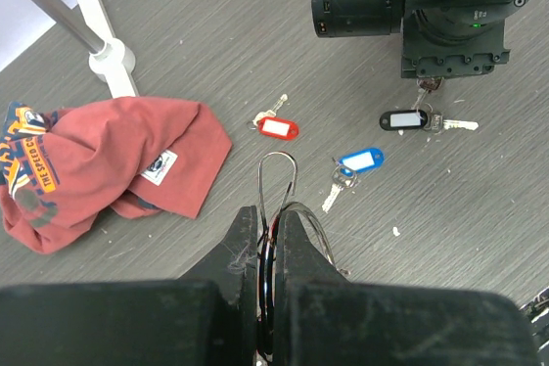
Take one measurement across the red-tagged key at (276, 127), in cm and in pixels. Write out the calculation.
Real size ≈ 4.7 cm
Edges: (259, 123), (298, 133)
Size in pixels = √((298 - 259)² + (133 - 123)²) = 40 px
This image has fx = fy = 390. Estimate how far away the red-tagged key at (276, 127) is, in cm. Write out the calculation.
Depth = focal length × real size / size in pixels = 390 × 4.7 / 40 = 45.8 cm
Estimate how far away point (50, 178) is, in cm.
39.1
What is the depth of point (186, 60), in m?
0.516
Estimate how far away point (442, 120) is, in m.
0.391
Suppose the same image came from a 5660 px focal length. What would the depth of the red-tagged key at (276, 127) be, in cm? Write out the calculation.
Depth = focal length × real size / size in pixels = 5660 × 4.7 / 40 = 665.0 cm
